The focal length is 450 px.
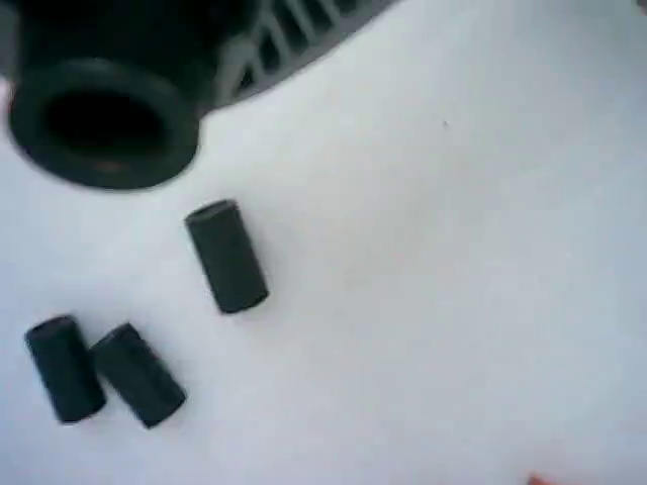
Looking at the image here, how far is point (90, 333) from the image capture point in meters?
0.28

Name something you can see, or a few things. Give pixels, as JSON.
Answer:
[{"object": "black sleeve", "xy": [227, 258]}]

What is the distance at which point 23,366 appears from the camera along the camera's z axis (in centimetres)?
26.3

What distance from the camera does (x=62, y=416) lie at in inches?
9.65
